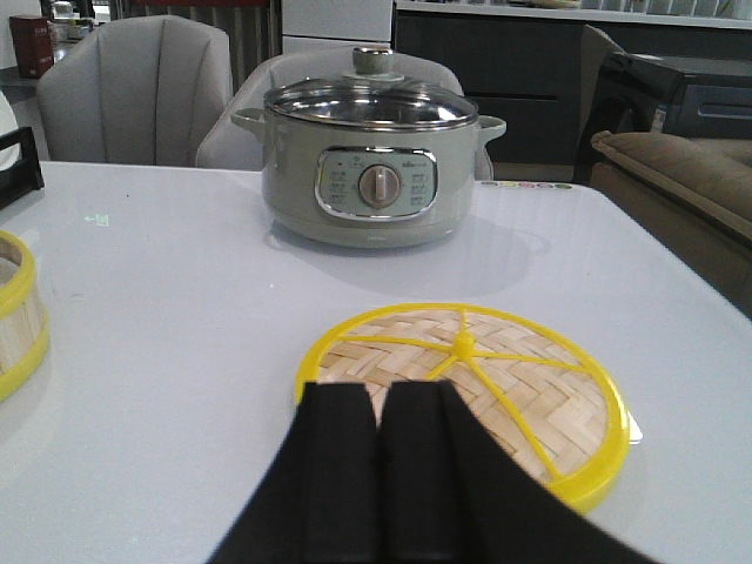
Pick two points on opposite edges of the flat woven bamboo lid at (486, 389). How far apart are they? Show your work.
Physical size ~ 22.0 cm
Opposite edges: (329, 329), (629, 445)
Size in pixels = sqrt((629 - 329)**2 + (445 - 329)**2) = 322 px
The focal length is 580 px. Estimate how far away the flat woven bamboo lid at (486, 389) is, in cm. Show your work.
Distance from the camera = focal length * physical size / size in pixels = 580 * 22.0 / 322 = 39.6 cm
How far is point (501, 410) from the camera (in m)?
0.351
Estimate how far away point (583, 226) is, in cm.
74.3
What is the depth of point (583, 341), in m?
0.492
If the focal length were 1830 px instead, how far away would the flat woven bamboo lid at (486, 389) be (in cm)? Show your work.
Distance from the camera = focal length * physical size / size in pixels = 1830 * 22.0 / 322 = 125.0 cm
